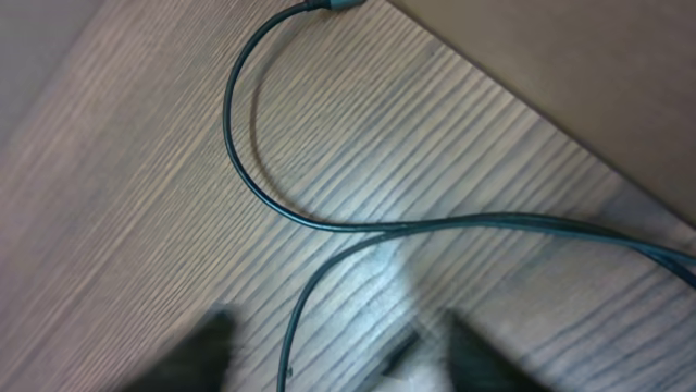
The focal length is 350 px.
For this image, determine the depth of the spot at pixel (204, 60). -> 26.0 centimeters.
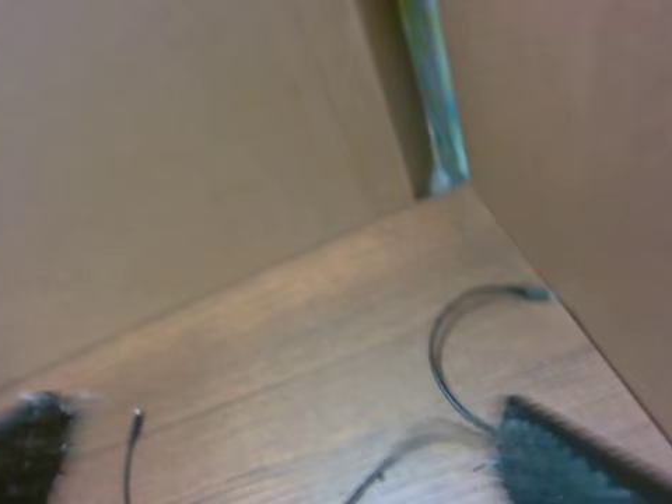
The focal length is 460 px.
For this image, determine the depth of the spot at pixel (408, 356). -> 48.9 centimeters.
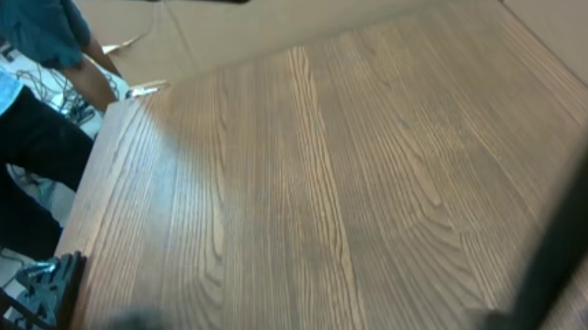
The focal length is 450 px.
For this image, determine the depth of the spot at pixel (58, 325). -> 55.5 centimeters.
